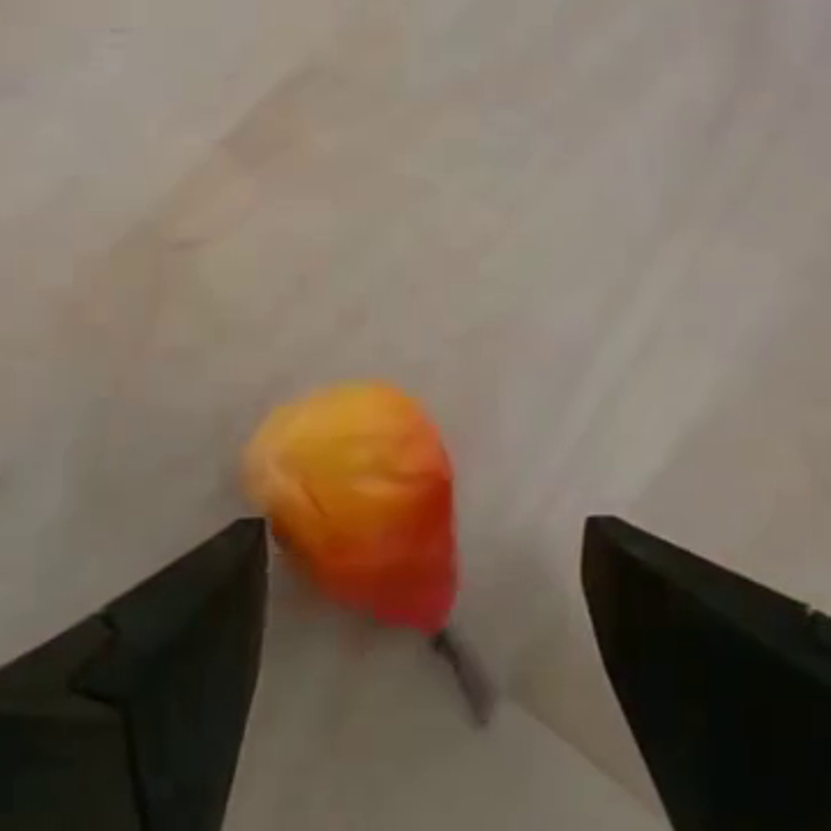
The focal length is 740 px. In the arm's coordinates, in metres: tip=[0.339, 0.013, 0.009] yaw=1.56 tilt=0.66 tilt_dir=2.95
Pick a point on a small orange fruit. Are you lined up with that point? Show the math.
Small orange fruit: at (358, 502)
Going straight down, the gripper lands at: (421, 543)
Gap right in the picture ≈ -0.010 m
Gap up in the picture ≈ 0.005 m
Picture right, in the arm's axes = (cos(yaw), sin(yaw)) = (cos(1.56), sin(1.56)) = (0.011, 1.000)
Picture up, in the arm's axes = (-sin(yaw), cos(yaw)) = (-1.000, 0.011)
Move = gap right × picture right + gap up × picture up = -0.010 × (0.011, 1.000) + 0.005 × (-1.000, 0.011) = (-0.005, -0.010) m
Goal = tip + move = (0.339, 0.013) + (-0.005, -0.010) = (0.334, 0.003) m
Distance to move = √((-0.005)² + (-0.010)²) = 0.011 m
Lined up (within 0.02 m)? 0.011 < 0.02, so yes
